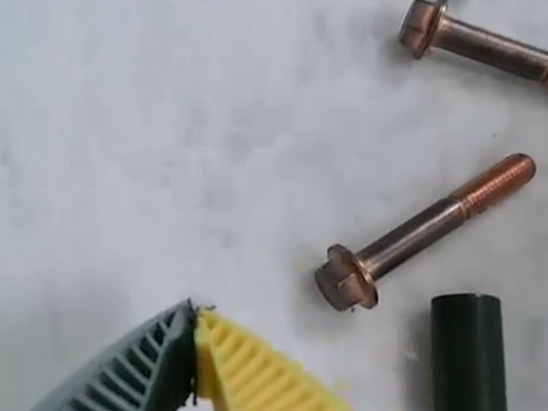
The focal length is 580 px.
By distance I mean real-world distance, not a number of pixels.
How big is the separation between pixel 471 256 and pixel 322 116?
0.059m

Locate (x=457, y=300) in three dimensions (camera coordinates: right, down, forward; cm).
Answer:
(4.6, 2.4, 15.1)

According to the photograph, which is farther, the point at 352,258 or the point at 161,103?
the point at 161,103

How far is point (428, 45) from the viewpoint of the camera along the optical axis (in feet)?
0.593

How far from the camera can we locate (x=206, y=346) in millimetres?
110

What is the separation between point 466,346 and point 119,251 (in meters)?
0.095

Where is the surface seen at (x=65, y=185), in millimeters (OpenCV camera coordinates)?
(-62, -6, 166)

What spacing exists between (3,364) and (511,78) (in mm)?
171

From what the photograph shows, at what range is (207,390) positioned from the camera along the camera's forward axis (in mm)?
112

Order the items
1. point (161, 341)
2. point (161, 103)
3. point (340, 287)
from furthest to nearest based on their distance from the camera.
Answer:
point (161, 103)
point (340, 287)
point (161, 341)

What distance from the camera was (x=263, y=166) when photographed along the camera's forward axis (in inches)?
6.77

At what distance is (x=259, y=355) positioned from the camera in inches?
4.23

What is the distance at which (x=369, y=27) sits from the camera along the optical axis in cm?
18.7

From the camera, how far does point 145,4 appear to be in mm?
185

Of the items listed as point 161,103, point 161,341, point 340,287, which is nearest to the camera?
point 161,341

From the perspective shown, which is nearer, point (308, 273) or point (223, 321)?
point (223, 321)

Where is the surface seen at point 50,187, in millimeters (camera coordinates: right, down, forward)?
(-66, -6, 166)

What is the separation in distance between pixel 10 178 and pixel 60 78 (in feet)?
0.116

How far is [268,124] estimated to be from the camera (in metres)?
0.176

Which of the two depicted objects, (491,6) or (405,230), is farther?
(491,6)

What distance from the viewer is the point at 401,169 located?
17.4cm

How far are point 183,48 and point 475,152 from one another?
0.309 feet

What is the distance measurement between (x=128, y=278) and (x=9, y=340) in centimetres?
3.6
